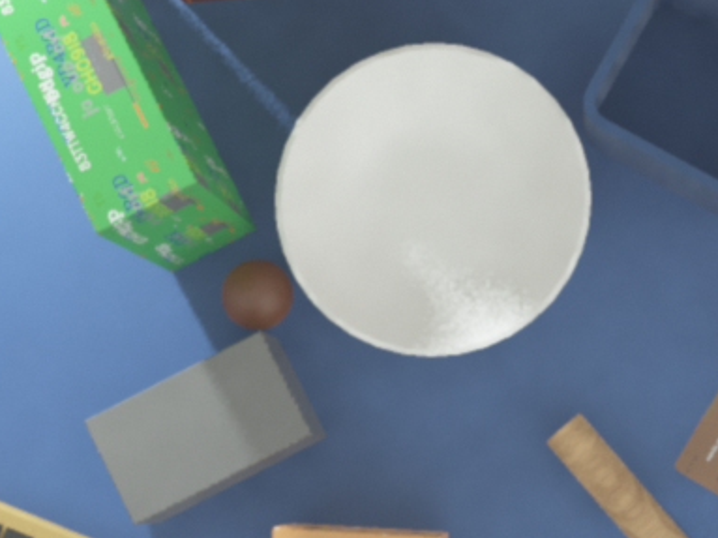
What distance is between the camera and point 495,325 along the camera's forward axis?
3.122ft

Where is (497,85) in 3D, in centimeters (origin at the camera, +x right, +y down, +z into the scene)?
(7.7, -10.2, 96.9)

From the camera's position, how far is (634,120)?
0.99 meters

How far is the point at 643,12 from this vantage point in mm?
944

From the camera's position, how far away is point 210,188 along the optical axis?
0.89 metres

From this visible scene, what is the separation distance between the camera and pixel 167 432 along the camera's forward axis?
940 millimetres

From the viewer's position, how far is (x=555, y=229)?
965 millimetres

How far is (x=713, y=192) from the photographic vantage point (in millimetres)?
923

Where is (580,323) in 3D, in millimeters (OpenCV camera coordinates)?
(125, 31, 983)

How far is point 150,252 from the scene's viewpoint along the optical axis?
3.083 ft

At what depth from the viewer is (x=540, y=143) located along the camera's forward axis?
3.189 feet
